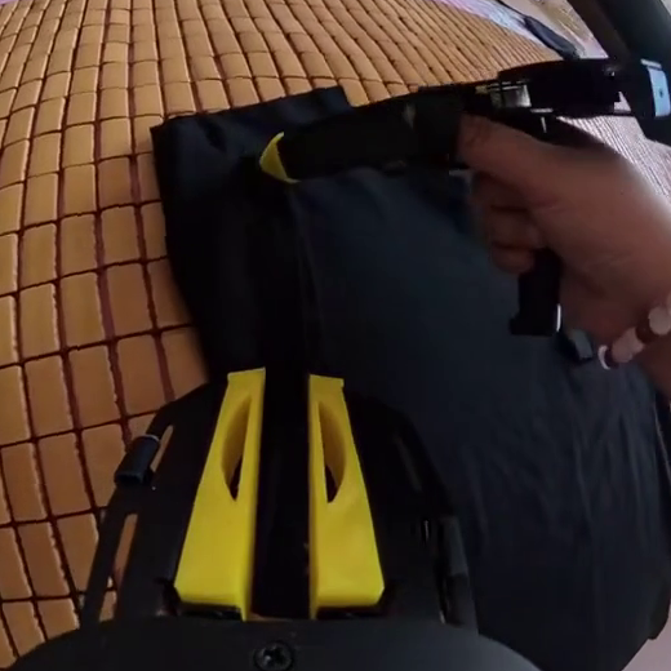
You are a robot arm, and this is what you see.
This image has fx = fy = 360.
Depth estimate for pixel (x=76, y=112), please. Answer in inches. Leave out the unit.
8.2

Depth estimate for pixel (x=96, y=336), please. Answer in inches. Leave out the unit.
6.8

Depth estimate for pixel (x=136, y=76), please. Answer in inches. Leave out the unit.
9.4

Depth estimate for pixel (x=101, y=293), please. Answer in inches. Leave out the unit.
7.1

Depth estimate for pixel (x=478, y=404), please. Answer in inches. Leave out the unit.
9.5

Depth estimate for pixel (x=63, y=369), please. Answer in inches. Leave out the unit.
6.3

